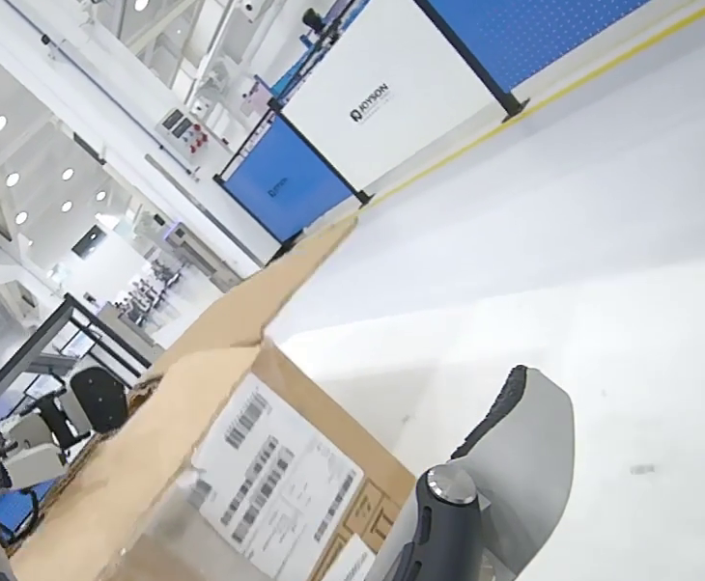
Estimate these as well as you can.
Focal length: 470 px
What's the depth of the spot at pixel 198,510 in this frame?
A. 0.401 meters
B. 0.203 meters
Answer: B. 0.203 meters
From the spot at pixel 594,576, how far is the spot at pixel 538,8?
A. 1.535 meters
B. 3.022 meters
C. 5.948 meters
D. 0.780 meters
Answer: B. 3.022 meters
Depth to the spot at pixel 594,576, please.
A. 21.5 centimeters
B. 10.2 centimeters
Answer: A. 21.5 centimeters
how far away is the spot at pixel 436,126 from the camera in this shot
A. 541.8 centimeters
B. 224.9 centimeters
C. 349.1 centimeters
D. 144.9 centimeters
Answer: C. 349.1 centimeters
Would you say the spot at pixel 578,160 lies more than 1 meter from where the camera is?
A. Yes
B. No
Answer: A. Yes
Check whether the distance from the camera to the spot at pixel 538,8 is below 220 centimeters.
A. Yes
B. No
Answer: B. No
